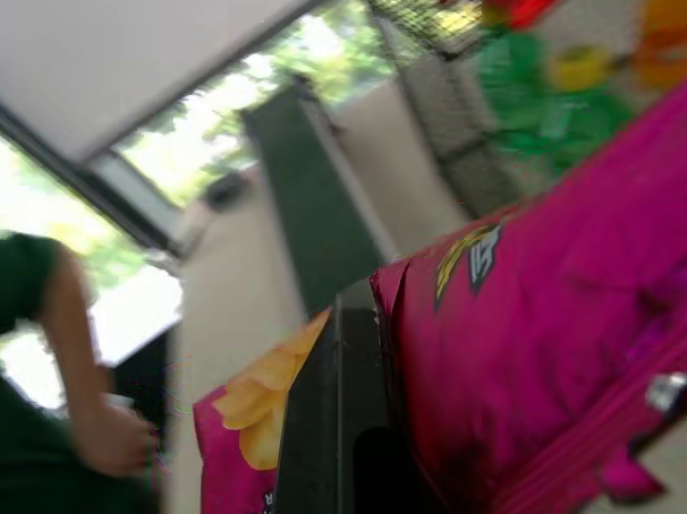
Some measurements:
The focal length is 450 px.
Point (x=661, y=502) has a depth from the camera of 10.5 centimetres.
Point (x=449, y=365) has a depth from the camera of 6.5 centimetres.
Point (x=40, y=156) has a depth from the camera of 87.2 centimetres.
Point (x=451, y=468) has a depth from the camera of 6.2 centimetres.
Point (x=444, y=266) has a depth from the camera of 7.5 centimetres.
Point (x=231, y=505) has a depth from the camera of 9.1 centimetres.
